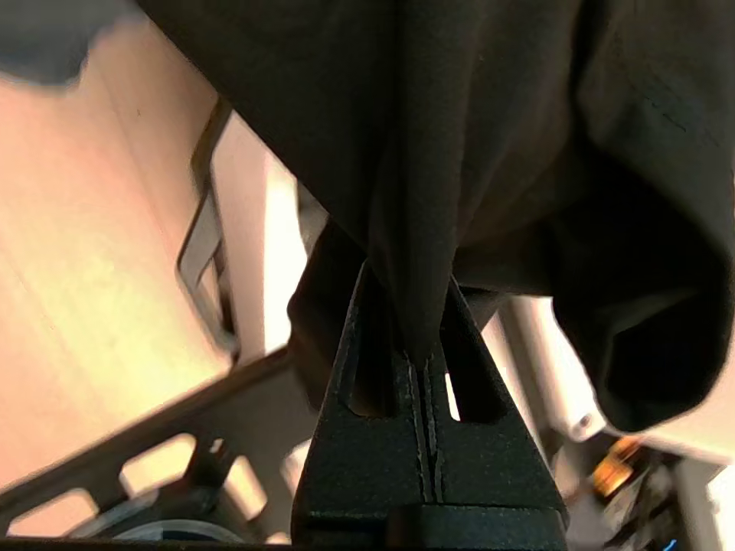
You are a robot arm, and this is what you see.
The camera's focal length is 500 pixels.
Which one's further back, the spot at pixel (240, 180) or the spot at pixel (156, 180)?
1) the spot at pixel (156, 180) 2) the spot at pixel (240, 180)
1)
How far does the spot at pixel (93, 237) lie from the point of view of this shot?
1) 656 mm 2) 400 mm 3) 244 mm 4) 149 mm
1)
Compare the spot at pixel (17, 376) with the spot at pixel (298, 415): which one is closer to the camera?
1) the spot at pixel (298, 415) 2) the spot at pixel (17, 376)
1)
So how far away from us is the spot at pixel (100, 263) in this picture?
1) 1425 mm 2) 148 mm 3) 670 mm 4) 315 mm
3)
